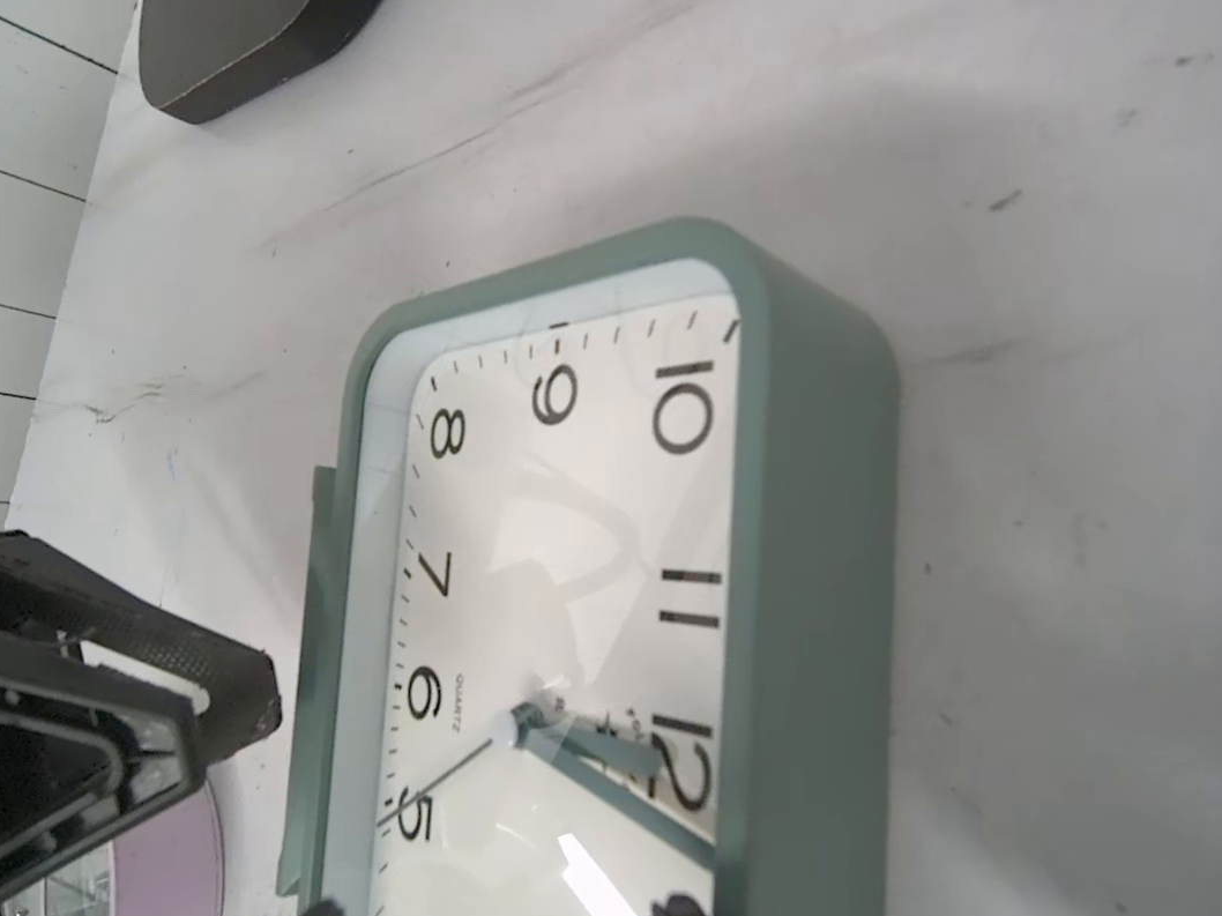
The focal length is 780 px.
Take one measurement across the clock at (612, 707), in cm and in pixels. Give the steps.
True size ~ 10.9 cm
Opposite edges: (299, 698), (887, 716)
Size in the image = sqrt((887 - 299)**2 + (716 - 698)**2) = 588 px
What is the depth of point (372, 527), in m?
0.16
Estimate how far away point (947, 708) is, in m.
0.12
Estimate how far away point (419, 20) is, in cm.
23.6
